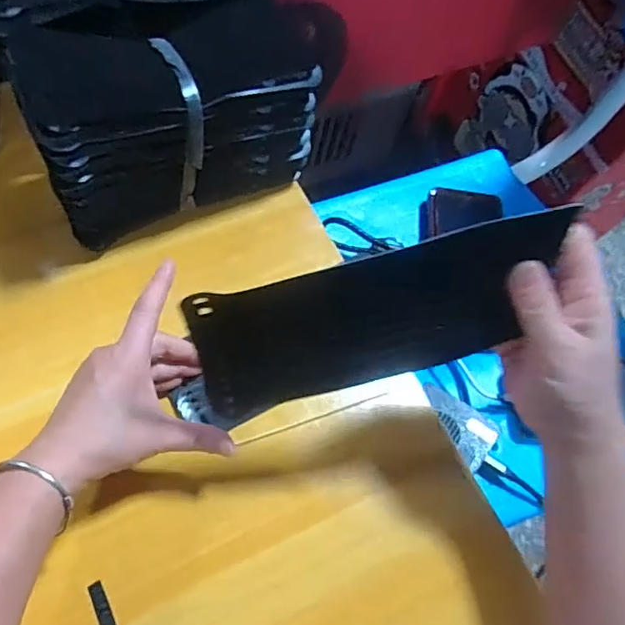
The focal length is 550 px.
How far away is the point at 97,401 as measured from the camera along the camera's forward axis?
1.028 feet

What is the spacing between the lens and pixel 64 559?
0.33m

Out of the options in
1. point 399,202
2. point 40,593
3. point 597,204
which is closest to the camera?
point 40,593

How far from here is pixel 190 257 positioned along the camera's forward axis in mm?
438

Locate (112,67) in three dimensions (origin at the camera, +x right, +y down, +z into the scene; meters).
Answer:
(-0.156, -0.187, 0.434)

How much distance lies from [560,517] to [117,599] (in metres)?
0.28

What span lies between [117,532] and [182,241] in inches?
9.28

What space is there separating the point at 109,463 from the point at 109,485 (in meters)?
0.06

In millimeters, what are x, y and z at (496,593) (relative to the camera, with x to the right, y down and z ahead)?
(127, 197, 381)

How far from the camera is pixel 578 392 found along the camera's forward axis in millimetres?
314

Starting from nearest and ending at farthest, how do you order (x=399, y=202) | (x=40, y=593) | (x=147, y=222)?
(x=40, y=593)
(x=147, y=222)
(x=399, y=202)

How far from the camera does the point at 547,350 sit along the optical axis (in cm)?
31.9

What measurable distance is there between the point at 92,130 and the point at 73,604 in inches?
12.26

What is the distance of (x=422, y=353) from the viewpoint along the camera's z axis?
32.6 cm

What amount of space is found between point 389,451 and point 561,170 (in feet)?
2.50

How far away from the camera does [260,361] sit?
0.31 m

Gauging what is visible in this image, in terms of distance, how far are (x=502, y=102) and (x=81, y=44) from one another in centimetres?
91.6

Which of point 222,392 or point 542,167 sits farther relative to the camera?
point 542,167

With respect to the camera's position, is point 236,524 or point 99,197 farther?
point 99,197

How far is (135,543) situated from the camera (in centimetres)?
34.7

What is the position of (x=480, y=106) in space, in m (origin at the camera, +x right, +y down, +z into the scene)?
(0.322, -0.398, 1.198)

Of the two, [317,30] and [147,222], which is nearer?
[147,222]

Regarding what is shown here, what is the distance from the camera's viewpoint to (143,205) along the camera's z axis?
0.43 m
